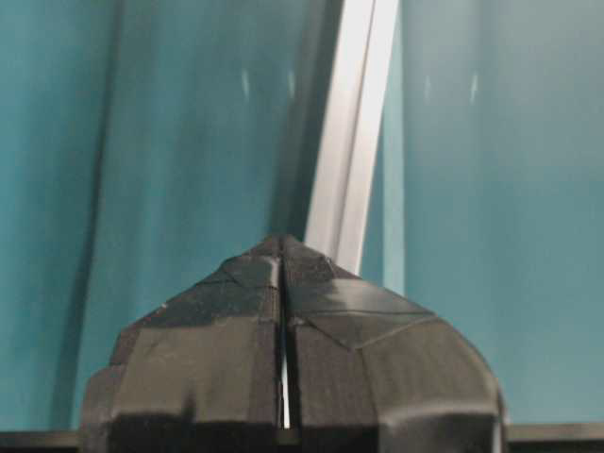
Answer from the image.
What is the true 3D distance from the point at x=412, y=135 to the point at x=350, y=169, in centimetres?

7

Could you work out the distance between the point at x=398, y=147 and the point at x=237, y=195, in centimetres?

11

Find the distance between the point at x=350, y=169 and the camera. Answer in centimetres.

35

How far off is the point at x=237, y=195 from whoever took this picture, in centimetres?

38

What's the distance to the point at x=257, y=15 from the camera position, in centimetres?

42

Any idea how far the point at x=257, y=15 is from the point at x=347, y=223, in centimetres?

17

